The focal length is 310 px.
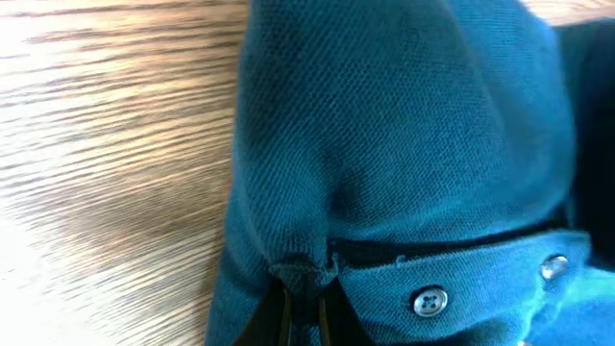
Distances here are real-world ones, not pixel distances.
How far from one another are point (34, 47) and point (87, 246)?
5.4 centimetres

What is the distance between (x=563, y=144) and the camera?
130 millimetres

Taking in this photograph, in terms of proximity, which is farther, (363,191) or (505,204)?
(505,204)

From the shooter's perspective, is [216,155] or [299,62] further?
[216,155]

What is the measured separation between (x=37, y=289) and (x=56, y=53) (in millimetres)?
64

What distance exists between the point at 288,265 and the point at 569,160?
131 mm

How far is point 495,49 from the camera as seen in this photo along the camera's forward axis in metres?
0.110

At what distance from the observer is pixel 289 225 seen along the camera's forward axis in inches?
3.24

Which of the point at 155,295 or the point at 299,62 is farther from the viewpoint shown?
the point at 155,295

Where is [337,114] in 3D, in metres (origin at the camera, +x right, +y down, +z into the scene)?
(0.008, -0.015, 0.081)

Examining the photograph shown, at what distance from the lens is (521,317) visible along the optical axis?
0.123 m

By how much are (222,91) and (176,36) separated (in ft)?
0.065

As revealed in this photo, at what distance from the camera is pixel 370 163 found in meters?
0.086

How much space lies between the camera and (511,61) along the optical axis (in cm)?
11.4

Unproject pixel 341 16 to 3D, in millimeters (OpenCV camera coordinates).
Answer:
(8, -39, 77)

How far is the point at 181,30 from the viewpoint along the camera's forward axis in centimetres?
8.8

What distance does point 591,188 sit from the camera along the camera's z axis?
0.463ft

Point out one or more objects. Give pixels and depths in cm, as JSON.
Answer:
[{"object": "button", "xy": [430, 302], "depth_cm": 10.0}]
